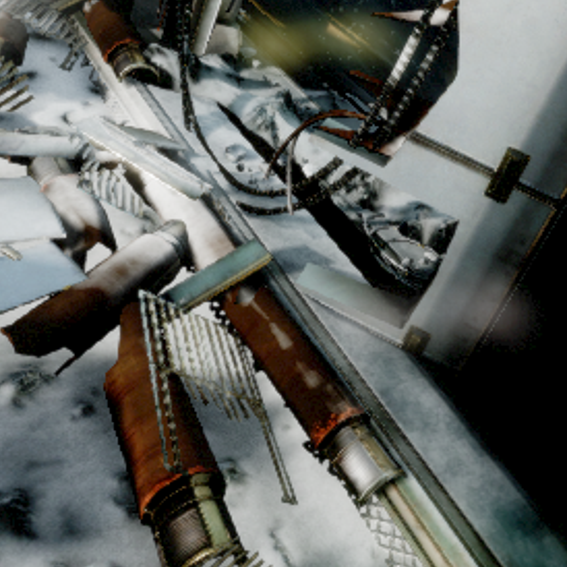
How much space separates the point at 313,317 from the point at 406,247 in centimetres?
123

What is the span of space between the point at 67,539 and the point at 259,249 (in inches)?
65.2

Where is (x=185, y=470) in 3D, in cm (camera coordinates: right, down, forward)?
(-31, 61, 249)

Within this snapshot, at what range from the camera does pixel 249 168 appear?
459cm

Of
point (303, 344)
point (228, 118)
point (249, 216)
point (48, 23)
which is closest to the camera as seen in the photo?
point (303, 344)

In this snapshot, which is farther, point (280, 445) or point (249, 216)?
point (249, 216)

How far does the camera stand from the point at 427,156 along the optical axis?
3019mm

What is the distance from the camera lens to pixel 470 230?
10.3 feet

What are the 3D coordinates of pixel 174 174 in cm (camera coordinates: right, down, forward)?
(-64, -69, 410)

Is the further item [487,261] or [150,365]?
[487,261]

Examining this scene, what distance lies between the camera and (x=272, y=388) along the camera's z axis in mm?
3459

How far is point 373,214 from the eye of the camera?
15.4 feet

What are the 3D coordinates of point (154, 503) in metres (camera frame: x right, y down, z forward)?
(-0.42, 0.72, 2.52)

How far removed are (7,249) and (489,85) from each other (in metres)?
2.33

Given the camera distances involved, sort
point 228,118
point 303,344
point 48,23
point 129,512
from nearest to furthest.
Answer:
point 129,512
point 303,344
point 228,118
point 48,23

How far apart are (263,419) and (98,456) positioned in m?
0.81

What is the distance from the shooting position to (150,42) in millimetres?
5661

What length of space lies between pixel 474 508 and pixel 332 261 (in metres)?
1.63

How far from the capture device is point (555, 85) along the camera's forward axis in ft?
8.76

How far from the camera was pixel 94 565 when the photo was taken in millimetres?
2381

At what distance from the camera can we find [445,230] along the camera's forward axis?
455 cm

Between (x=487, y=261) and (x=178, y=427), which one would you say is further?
(x=487, y=261)

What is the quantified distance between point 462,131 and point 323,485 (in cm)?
167
